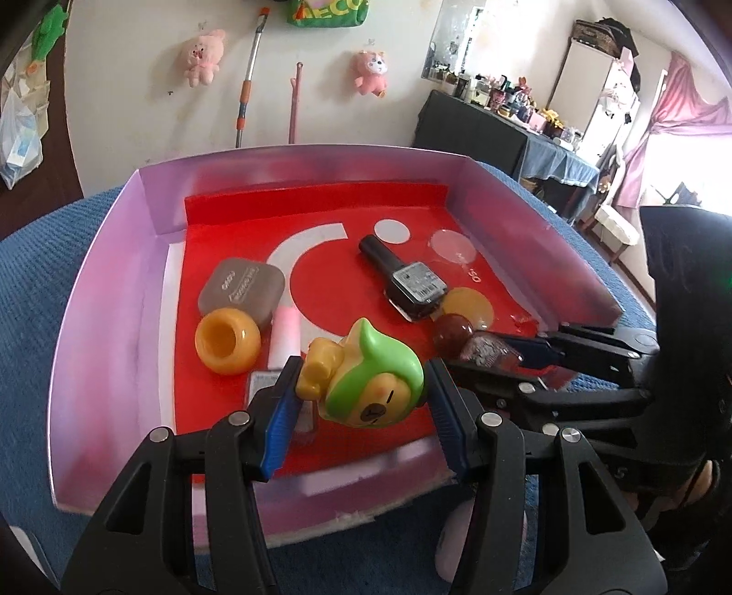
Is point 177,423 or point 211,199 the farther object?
point 211,199

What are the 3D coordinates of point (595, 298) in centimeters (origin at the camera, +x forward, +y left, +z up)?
(16.2, -17.7, -0.4)

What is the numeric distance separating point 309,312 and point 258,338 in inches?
1.82

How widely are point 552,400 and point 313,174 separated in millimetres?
229

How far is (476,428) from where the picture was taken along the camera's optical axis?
0.237 ft

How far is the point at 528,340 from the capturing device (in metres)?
0.142

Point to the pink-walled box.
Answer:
[105,293]

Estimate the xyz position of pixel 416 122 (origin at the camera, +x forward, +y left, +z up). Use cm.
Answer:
(138.0, -30.3, 96.9)

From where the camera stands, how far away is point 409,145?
1486mm

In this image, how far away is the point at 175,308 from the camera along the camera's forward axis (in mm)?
159

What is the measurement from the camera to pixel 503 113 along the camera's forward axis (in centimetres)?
127.3

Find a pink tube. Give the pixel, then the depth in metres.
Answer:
(286, 336), 0.146 metres

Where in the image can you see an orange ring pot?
(227, 341)

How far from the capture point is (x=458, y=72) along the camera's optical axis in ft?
3.933

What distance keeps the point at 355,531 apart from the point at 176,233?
251mm

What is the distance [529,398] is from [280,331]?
0.414 ft

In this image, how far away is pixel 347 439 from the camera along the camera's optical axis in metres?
0.129

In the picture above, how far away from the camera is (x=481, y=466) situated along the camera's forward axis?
6.1 centimetres

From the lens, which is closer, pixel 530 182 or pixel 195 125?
pixel 195 125

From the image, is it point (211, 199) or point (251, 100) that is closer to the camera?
point (211, 199)
